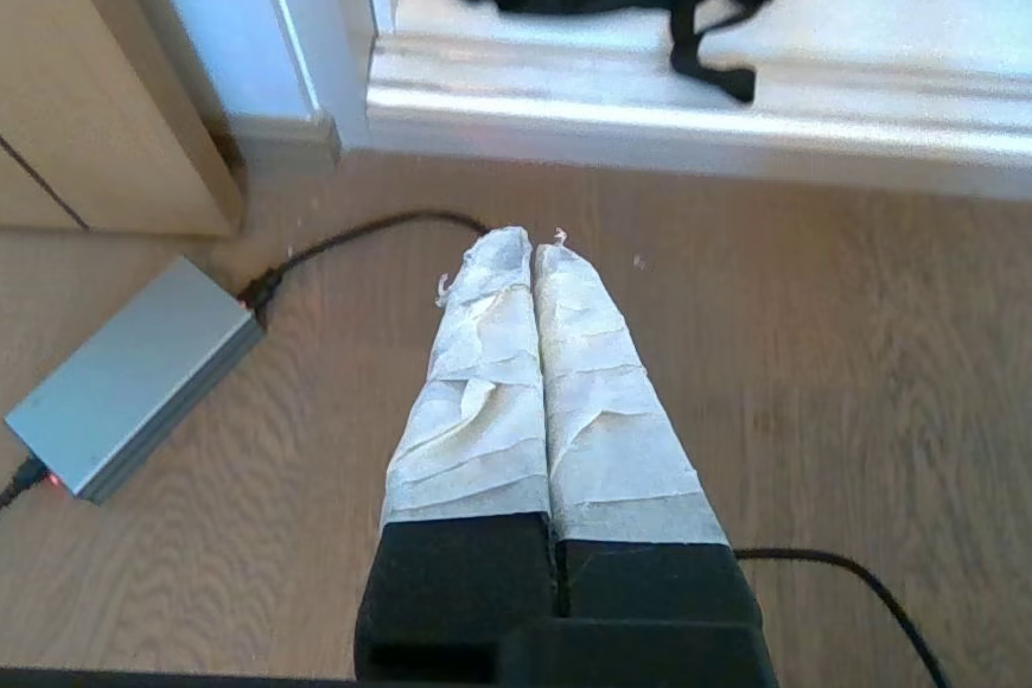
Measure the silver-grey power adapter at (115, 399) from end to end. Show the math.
Physical span ~ 21.8 cm
Edges: (46, 466), (228, 294)
Apparent span = sqrt((228 - 46)**2 + (466 - 294)**2) = 250 px
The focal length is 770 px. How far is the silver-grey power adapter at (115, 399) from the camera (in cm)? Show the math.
Depth = focal length * physical span / apparent span = 770 * 21.8 / 250 = 67.1 cm
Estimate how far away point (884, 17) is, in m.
0.815
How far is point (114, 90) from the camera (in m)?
0.568
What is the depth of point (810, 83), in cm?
78.9
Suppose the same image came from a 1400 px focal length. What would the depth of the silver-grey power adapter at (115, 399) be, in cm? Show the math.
Depth = focal length * physical span / apparent span = 1400 * 21.8 / 250 = 122.1 cm
